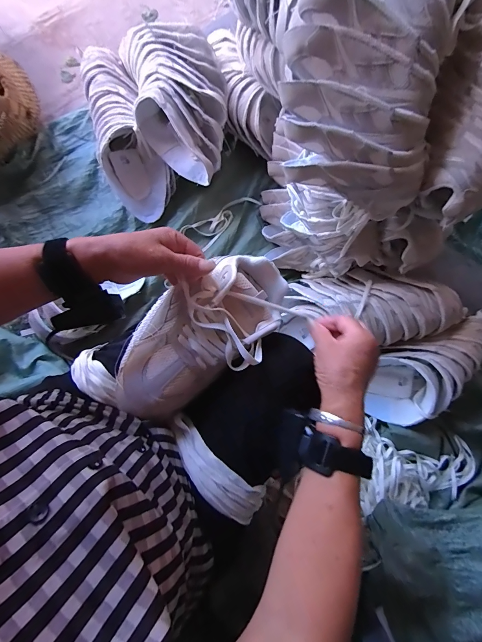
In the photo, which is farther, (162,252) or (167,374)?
(167,374)

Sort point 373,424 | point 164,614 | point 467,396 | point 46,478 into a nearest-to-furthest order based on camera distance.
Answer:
point 164,614 → point 46,478 → point 373,424 → point 467,396

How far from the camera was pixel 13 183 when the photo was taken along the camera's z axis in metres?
0.892

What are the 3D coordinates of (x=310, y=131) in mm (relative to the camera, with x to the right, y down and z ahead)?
(105, -288, 467)

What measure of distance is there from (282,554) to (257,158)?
0.924 m

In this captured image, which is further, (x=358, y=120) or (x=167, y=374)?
(x=358, y=120)

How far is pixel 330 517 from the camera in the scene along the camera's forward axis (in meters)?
0.271

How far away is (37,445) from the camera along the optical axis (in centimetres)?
23.3

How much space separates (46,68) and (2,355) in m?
1.103

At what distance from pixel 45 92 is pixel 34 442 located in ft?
4.173

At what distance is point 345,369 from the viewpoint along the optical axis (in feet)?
1.058

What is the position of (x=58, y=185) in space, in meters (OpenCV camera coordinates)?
(-0.517, -0.385, 0.873)

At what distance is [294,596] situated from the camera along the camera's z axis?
24.5cm

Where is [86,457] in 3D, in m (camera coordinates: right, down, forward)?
(-0.118, 0.104, 0.235)

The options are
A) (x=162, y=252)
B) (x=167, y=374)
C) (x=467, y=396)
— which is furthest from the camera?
(x=467, y=396)

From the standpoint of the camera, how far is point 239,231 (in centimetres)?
88.3

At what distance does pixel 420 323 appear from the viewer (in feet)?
2.138

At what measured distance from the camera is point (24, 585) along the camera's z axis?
0.585 ft

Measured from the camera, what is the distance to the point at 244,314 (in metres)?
0.377

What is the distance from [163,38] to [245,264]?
78.1 cm

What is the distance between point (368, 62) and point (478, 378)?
79.6 cm

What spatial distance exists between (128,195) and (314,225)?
0.525m

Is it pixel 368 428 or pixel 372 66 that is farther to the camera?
pixel 368 428
